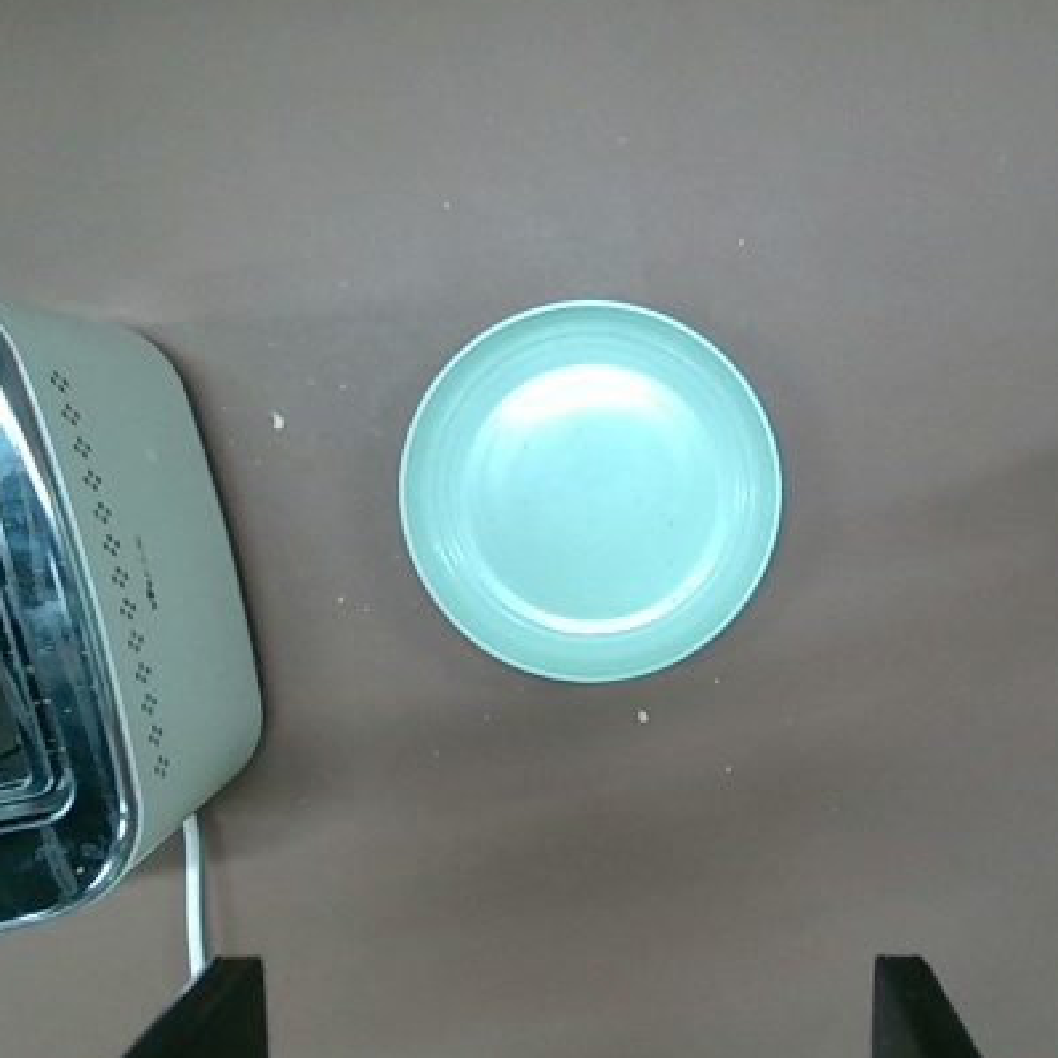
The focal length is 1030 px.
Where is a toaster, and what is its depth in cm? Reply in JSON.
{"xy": [1, 490], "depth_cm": 36.9}
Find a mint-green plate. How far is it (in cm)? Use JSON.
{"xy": [591, 485], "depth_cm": 55.5}
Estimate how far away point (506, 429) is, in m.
0.547
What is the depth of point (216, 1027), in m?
0.133
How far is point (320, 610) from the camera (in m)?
0.563
